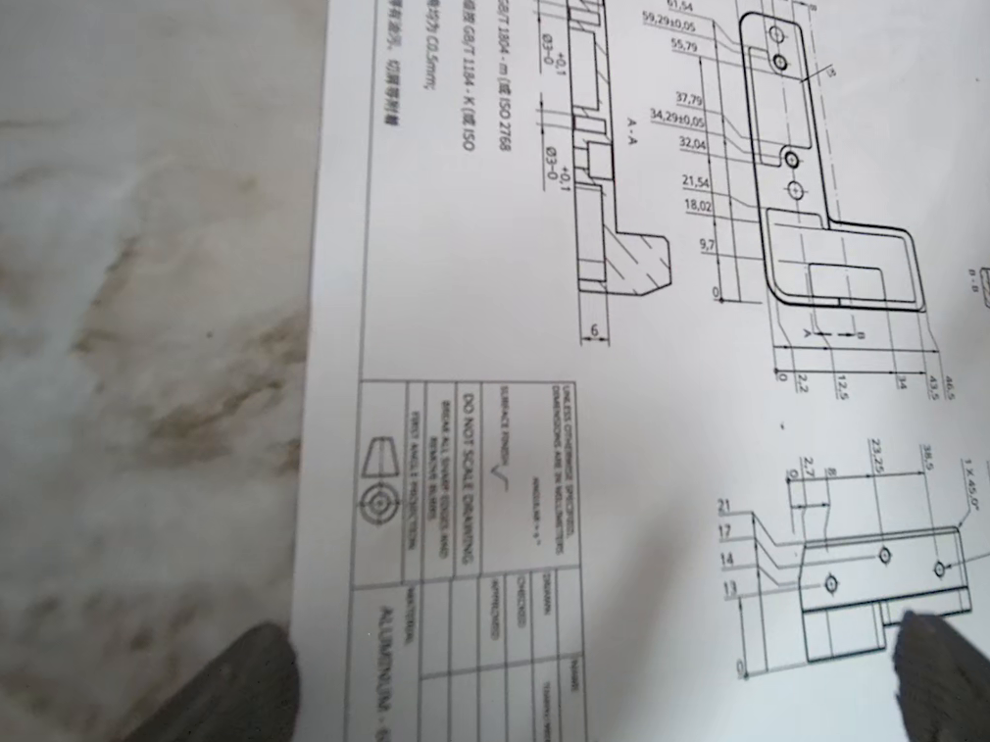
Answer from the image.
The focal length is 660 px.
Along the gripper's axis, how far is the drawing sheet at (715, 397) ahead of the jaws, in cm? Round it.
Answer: 5 centimeters.
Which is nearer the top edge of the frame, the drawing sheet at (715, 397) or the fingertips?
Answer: The drawing sheet at (715, 397) is nearer the top of the frame than the fingertips.
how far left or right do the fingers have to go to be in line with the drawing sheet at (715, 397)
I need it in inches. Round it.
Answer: Right 1 inch.
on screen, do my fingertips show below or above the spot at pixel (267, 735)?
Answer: The fingertips appear above the spot at pixel (267, 735) in the picture.
